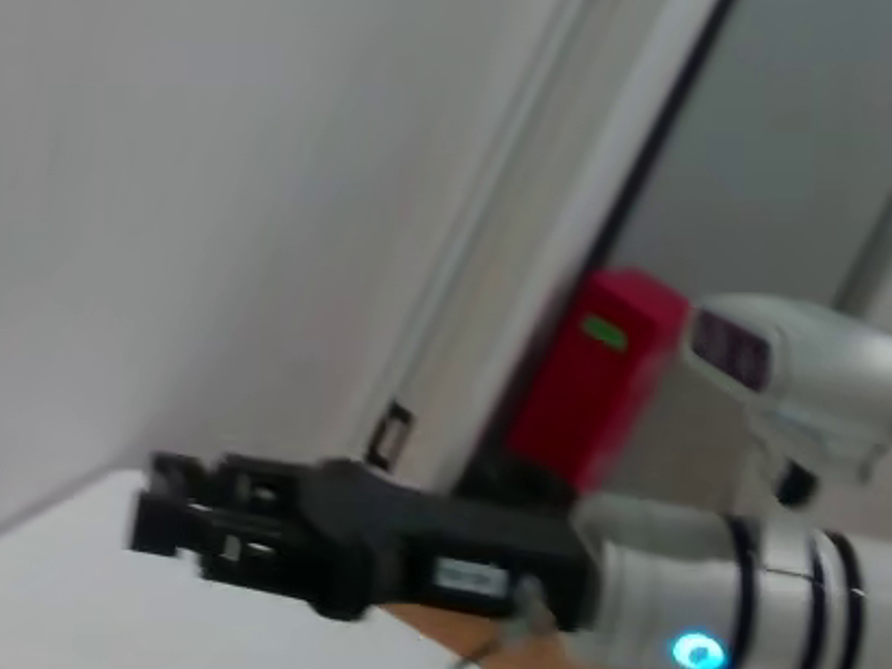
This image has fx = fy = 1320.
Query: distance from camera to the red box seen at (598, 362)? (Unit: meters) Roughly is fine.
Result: 2.59 meters
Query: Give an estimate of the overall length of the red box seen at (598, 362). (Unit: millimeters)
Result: 449 millimeters
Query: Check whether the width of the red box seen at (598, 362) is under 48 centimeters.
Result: yep
